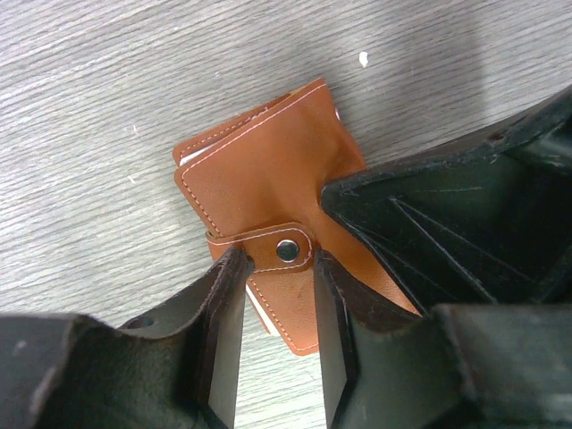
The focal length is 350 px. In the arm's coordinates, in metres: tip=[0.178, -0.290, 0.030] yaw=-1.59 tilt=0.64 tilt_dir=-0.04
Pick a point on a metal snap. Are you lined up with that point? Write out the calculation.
Metal snap: at (287, 249)
Spot straight below the gripper: (279, 259)
Gap right in the picture ≈ 0.003 m
Gap up in the picture ≈ 0.005 m
Picture right, in the arm's axes = (cos(yaw), sin(yaw)) = (cos(-1.59), sin(-1.59)) = (-0.019, -1.000)
Picture up, in the arm's axes = (-sin(yaw), cos(yaw)) = (1.000, -0.019)
Move = gap right × picture right + gap up × picture up = 0.003 × (-0.019, -1.000) + 0.005 × (1.000, -0.019) = (0.005, -0.003) m
New position = tip + move = (0.178, -0.290) + (0.005, -0.003) = (0.183, -0.293) m
Distance to move = √(0.005² + (-0.003)²) = 0.006 m
Lined up (within 0.02 m)? 0.006 < 0.02, so yes
